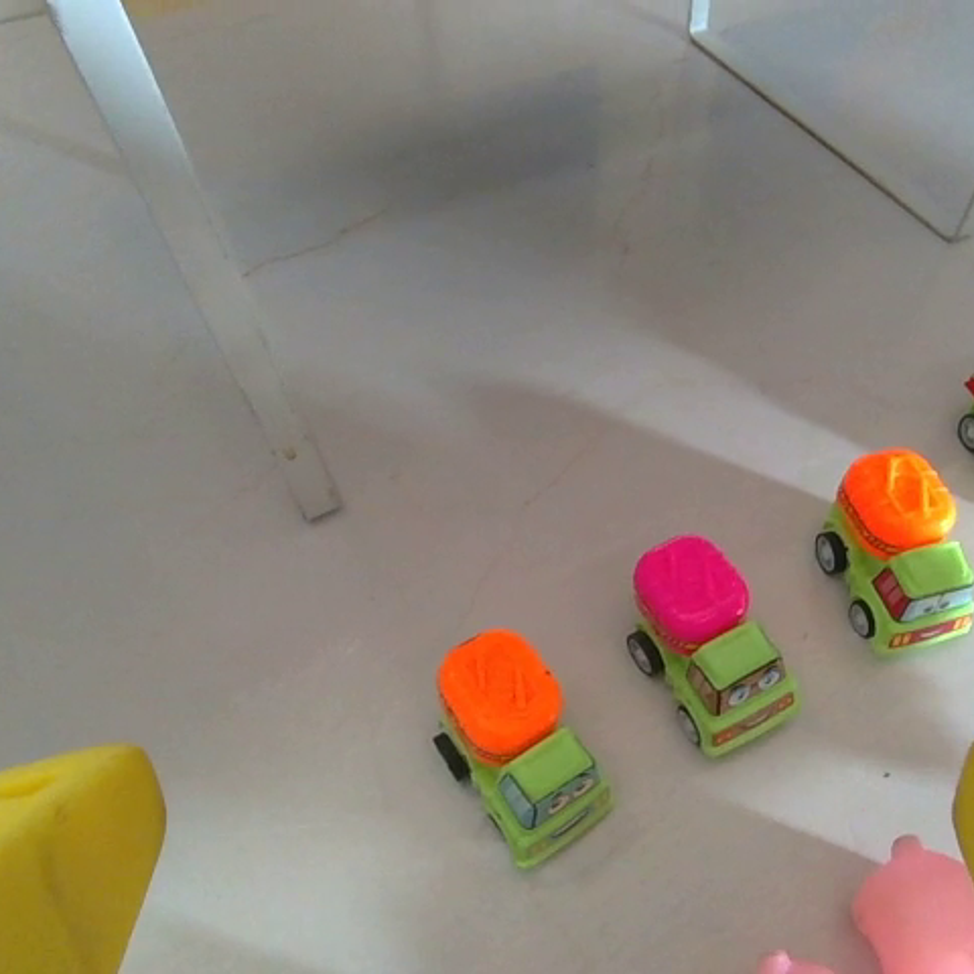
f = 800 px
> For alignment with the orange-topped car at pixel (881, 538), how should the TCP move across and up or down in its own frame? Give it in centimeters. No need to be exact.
right 9 centimeters / down 3 centimeters
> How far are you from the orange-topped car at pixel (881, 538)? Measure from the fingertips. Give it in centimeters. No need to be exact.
15 centimeters
